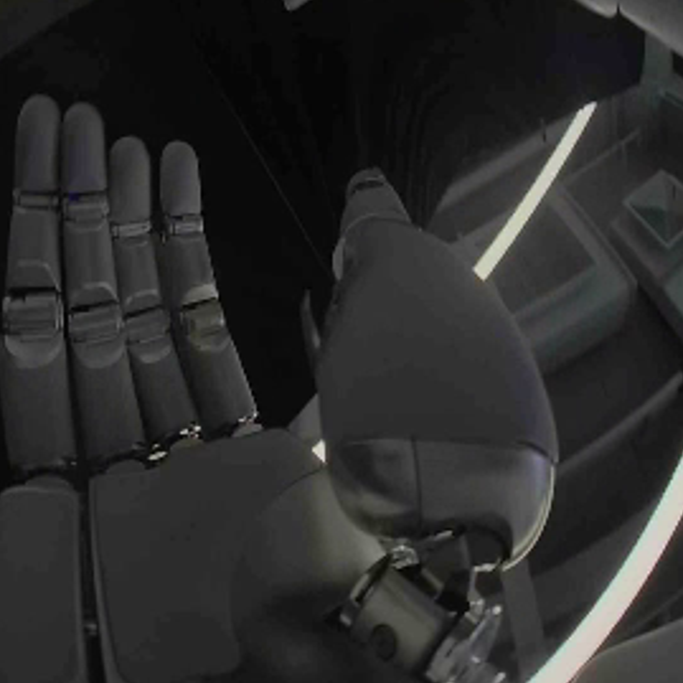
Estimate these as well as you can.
Quick one: depth of point (359,140) (centimeters)? Answer: Approximately 113.1 cm.
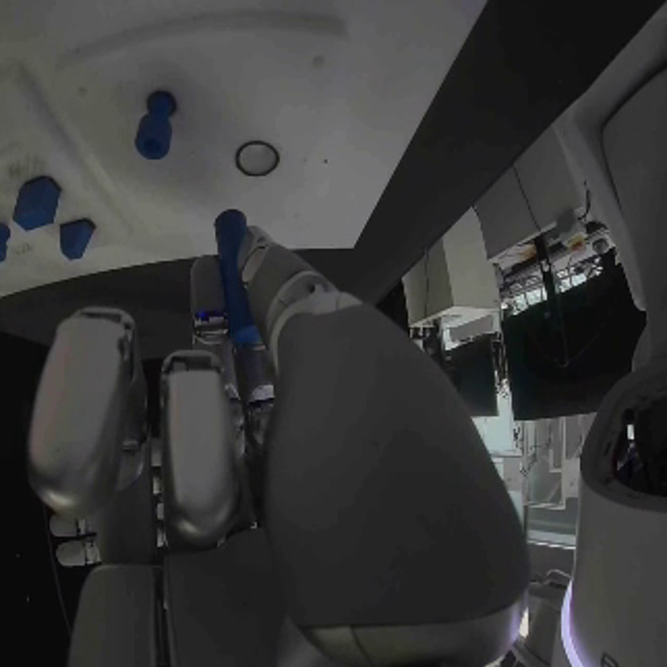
Quick one: depth of point (479,309) (centimeters)? Answer: Approximately 163.2 cm.
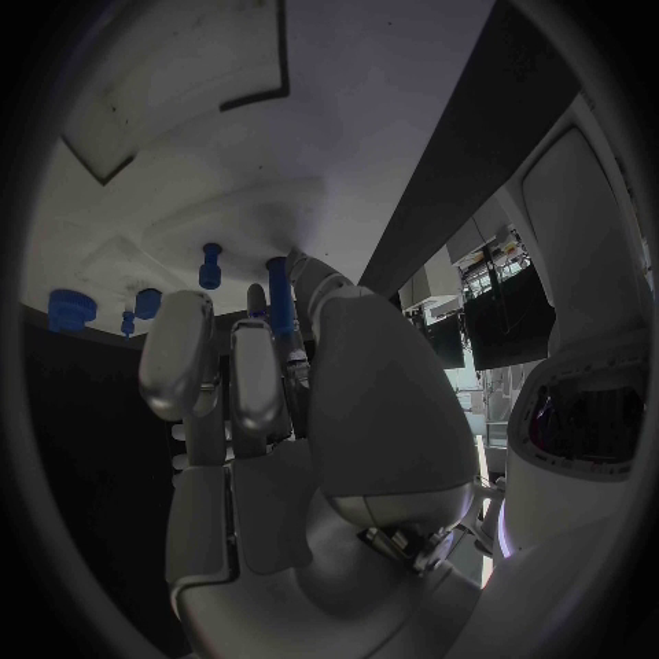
Quick one: depth of the slim blue peg located at (279,294) (centimeters)? Answer: Approximately 12.8 cm.
